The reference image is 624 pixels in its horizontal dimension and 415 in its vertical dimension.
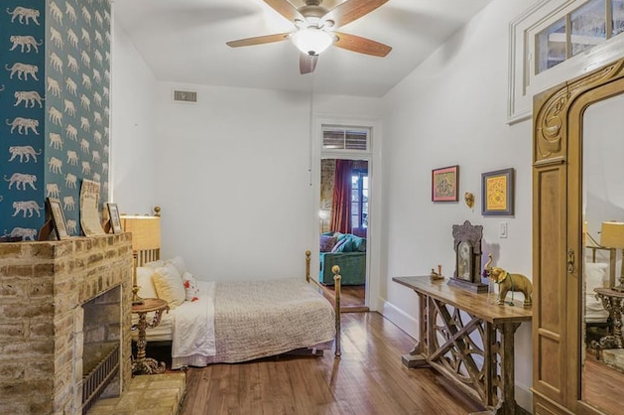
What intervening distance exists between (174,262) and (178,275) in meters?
0.44

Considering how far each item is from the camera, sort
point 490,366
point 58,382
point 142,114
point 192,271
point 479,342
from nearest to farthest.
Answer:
point 58,382 < point 490,366 < point 479,342 < point 142,114 < point 192,271

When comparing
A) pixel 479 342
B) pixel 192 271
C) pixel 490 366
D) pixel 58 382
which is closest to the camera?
pixel 58 382

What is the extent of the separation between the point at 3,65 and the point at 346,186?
6.67 metres

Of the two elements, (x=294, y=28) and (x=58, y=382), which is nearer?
(x=58, y=382)

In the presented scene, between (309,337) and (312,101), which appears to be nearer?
(309,337)

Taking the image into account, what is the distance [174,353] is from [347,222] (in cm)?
526

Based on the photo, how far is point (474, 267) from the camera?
8.85ft

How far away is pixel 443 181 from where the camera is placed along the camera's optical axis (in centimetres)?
338

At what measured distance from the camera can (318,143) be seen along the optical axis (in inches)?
191

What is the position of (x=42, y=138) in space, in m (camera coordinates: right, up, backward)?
(-1.23, 0.31, -1.62)

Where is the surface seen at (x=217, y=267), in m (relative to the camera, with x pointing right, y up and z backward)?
(-1.22, -0.77, -4.58)

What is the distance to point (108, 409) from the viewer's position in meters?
2.13

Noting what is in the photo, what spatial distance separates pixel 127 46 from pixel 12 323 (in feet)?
8.87

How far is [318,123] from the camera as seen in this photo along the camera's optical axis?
4851mm

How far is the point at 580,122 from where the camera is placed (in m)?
1.73

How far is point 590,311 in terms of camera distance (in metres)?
1.68

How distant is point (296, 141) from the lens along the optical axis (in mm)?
4831

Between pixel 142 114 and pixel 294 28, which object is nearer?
pixel 294 28

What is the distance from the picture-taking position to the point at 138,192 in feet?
11.9

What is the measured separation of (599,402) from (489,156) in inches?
68.1

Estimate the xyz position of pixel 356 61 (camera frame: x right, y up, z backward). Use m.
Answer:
(0.47, 1.55, -3.77)

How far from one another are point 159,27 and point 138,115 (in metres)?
0.95
